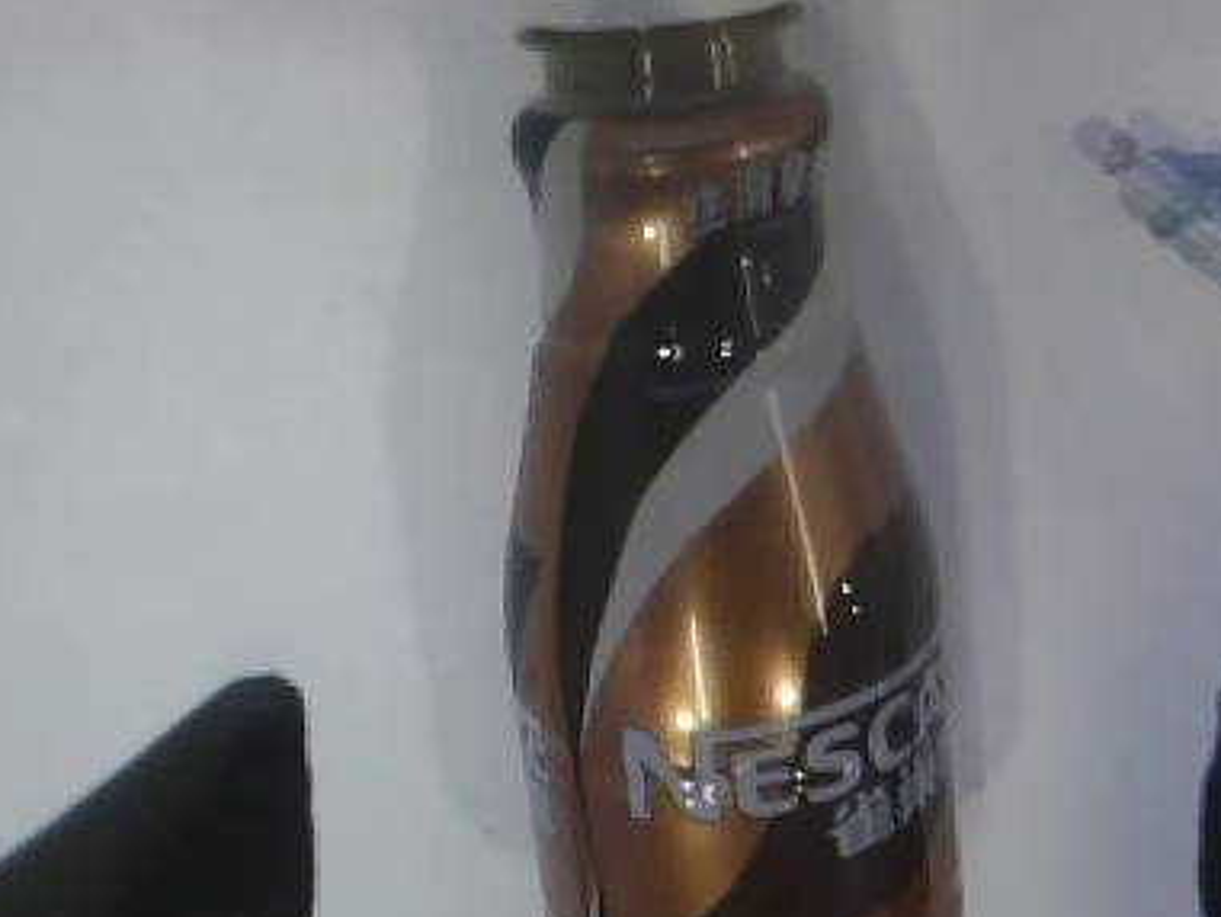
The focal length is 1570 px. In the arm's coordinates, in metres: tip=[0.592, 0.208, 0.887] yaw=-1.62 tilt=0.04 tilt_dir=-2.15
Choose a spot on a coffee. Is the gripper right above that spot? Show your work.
Coffee: pixel (722, 678)
Spot straight below the gripper: (737, 444)
Offset right in the picture ≈ -0.002 m
Offset up in the picture ≈ -0.027 m
Picture right, in the arm's axes = (cos(yaw), sin(yaw)) = (cos(-1.62), sin(-1.62)) = (-0.049, -0.999)
Picture up, in the arm's axes = (-sin(yaw), cos(yaw)) = (0.999, -0.049)
Move = offset right * picture right + offset up * picture up = -0.002 * (-0.049, -0.999) + (-0.027) * (0.999, -0.049) = (-0.027, 0.003) m
Goal = tip + move = (0.592, 0.208) + (-0.027, 0.003) = (0.565, 0.211) m
Length of the move = sqrt((-0.027)^2 + 0.003^2) = 0.027 m
Lined up (within 0.02 m)? 0.027 >= 0.02, so no
